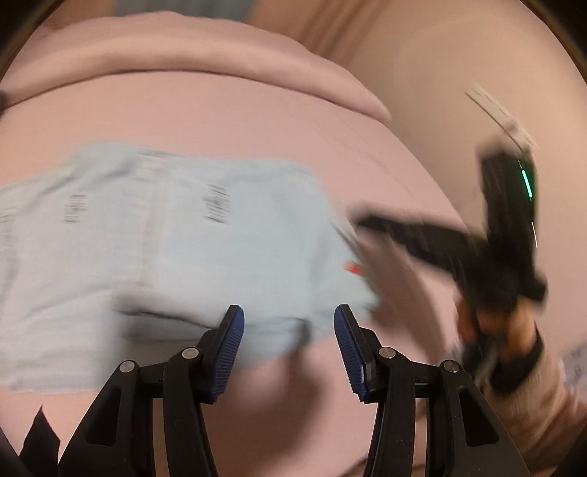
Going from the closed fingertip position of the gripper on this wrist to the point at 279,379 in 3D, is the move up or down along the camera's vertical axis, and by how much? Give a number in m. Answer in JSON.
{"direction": "down", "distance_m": 0.042}

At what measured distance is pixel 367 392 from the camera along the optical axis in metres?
0.062

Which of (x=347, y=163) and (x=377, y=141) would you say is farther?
(x=377, y=141)

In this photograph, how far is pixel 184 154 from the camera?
180 mm

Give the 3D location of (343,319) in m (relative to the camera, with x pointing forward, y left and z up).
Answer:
(0.099, -0.024, -0.032)

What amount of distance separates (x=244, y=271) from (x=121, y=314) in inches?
3.31

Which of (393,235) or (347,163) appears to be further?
(347,163)

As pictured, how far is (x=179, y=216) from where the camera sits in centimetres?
14.6

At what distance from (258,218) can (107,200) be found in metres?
0.122

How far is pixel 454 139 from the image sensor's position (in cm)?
74.2

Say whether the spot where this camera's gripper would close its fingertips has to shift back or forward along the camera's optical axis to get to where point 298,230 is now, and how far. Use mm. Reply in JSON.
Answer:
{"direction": "forward", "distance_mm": 56}

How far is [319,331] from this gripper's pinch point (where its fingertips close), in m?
0.034

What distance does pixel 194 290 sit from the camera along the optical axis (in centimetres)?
12.6

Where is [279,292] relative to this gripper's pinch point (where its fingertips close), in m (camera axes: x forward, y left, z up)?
(0.019, 0.007, 0.006)

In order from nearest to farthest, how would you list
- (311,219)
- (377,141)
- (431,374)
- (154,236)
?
(431,374) < (154,236) < (311,219) < (377,141)

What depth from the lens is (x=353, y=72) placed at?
0.975 meters

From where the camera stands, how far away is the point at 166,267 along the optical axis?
124 millimetres

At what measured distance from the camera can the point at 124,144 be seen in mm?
155

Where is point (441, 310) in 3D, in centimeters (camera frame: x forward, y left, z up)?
(22.6, -18.7, -7.6)

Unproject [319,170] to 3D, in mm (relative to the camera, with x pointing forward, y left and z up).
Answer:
(256, -35, 93)

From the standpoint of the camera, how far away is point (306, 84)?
0.443 meters

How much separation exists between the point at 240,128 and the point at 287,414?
282 millimetres

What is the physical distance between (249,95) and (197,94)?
0.304 ft

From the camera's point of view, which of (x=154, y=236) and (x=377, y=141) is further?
(x=377, y=141)

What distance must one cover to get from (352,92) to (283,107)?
1.036ft

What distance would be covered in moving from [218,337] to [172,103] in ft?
0.971

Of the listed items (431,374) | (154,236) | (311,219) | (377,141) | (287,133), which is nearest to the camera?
(431,374)
